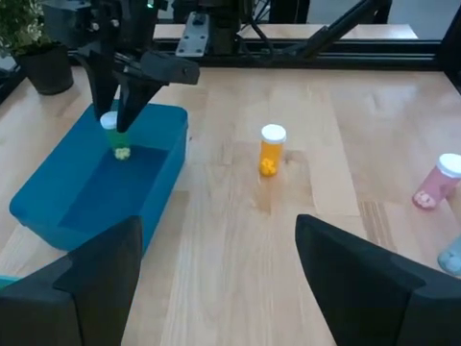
Which side of the image, left or right, is nearer to the blue bin at (86, 190)?
=> left
If I poke the blue bin at (86, 190) on its right side, will it slide toward the centre of the photo?
=> no
Is a rightward move in the image the correct choice for getting from the pink bottle at (453, 167) to the yellow medicine bottle at (272, 133)?
=> no
In a left-right flipped copy of this image, is the gripper to the right or left of the pink bottle at (453, 167)?
=> right
